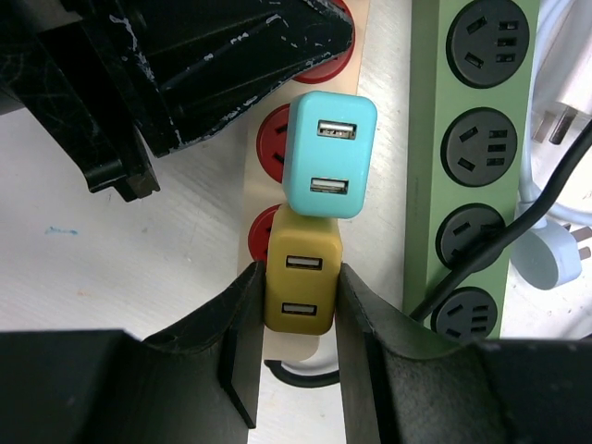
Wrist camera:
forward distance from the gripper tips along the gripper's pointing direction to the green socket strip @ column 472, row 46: 7.8 cm.
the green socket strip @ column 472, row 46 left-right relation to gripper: Right.
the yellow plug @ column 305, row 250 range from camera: 12.3 cm.
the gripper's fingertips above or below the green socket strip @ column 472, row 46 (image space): Below.
